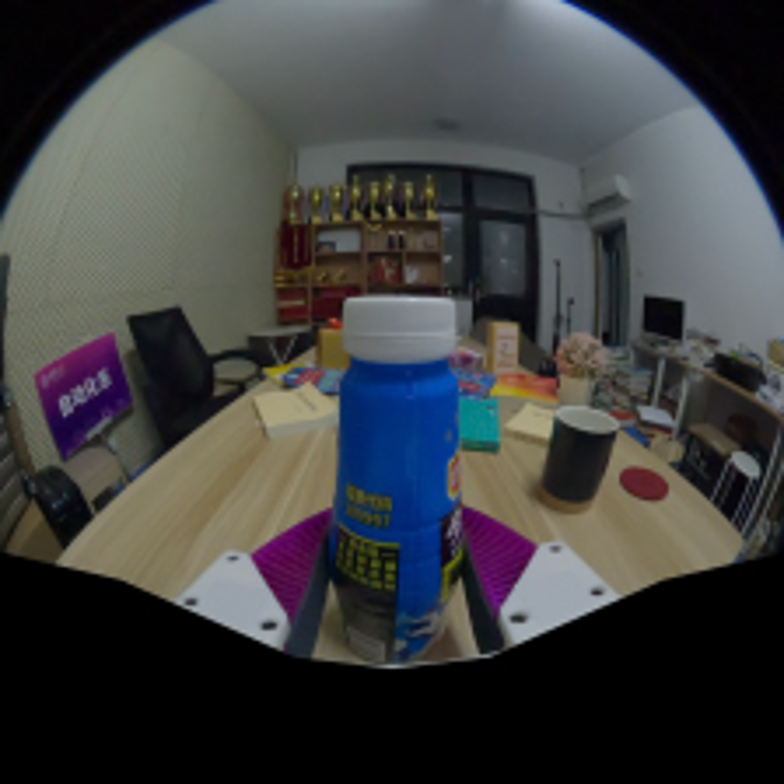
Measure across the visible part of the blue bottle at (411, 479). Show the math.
Actual size ≈ 4.5 cm
Endpoints: (337, 479), (456, 479)
Size in pixels = 456 - 337 = 119 px
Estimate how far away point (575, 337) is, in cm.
56.6
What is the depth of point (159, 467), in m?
0.361
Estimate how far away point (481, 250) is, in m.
3.357
